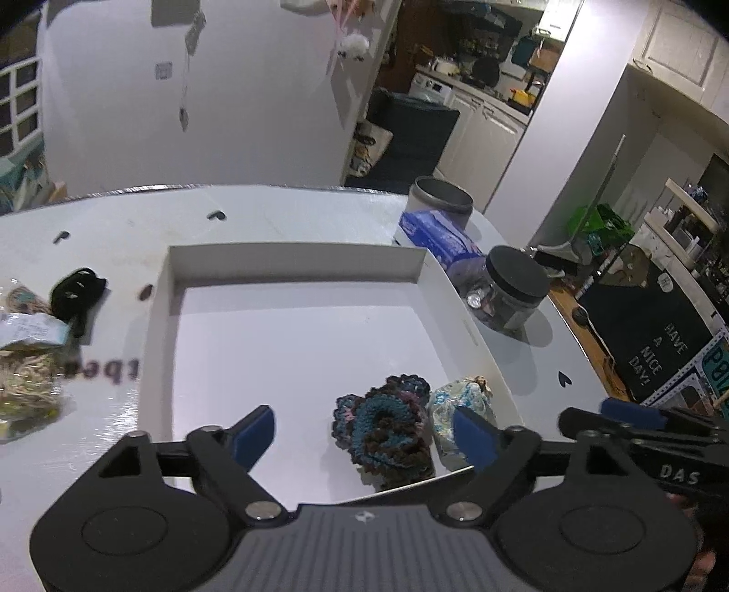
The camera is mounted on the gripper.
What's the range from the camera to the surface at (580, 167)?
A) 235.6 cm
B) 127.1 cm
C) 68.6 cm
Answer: B) 127.1 cm
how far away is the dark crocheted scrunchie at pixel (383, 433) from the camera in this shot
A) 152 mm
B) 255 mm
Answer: B) 255 mm
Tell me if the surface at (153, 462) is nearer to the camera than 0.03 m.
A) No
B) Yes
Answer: A) No
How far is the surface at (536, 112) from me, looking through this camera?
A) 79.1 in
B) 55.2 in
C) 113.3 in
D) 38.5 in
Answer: B) 55.2 in
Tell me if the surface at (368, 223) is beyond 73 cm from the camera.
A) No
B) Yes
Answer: A) No
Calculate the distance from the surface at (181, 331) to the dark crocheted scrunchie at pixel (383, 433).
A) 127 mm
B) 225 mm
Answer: B) 225 mm
